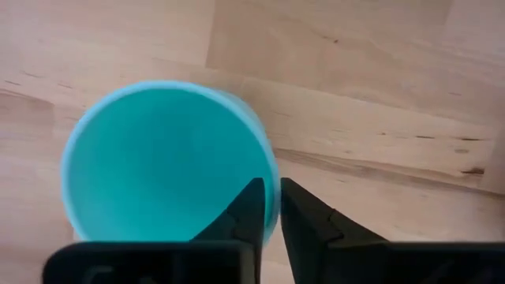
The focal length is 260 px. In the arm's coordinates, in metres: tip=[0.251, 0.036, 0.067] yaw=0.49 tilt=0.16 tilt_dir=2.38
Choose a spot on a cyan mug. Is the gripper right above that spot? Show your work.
Cyan mug: pixel (169, 149)
Where the gripper would land: (271, 146)
Offset right in the picture ≈ -0.064 m
Offset up in the picture ≈ 0.003 m
Picture right, in the arm's axes = (cos(yaw), sin(yaw)) = (cos(0.49), sin(0.49)) = (0.882, 0.471)
Picture up, in the arm's axes = (-sin(yaw), cos(yaw)) = (-0.471, 0.882)
Move = offset right × picture right + offset up × picture up = -0.064 × (0.882, 0.471) + 0.003 × (-0.471, 0.882) = (-0.058, -0.027) m
New position = tip + move = (0.251, 0.036) + (-0.058, -0.027) = (0.193, 0.009) m
Length of the move = √((-0.058)² + (-0.027)²) = 0.064 m
Lined up (within 0.02 m)? 0.064 ≥ 0.02, so no
